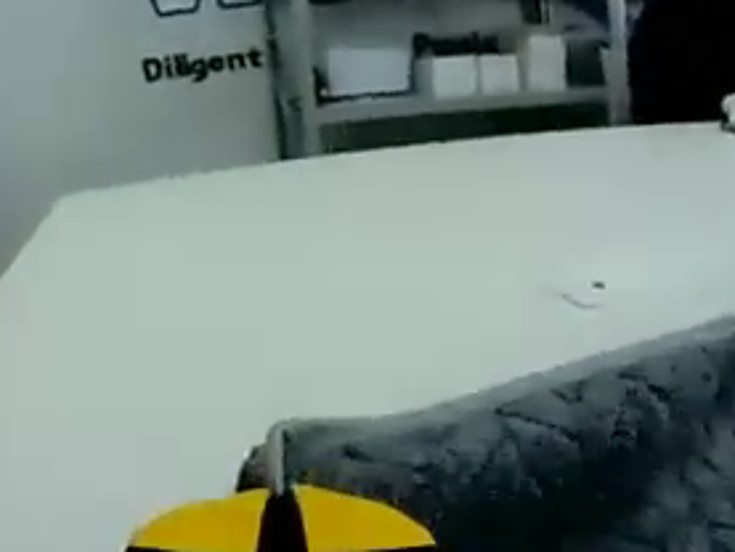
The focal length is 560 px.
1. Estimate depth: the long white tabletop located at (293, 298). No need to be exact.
I'd estimate 0.4 meters.
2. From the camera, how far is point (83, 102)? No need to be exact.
Point (83, 102) sits about 2.1 meters away.
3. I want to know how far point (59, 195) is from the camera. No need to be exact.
2.1 meters or so.
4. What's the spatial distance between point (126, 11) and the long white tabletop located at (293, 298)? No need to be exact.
They're about 2.2 meters apart.
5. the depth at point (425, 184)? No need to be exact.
0.7 meters or so.
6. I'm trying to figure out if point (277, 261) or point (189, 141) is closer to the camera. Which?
Going with point (277, 261).
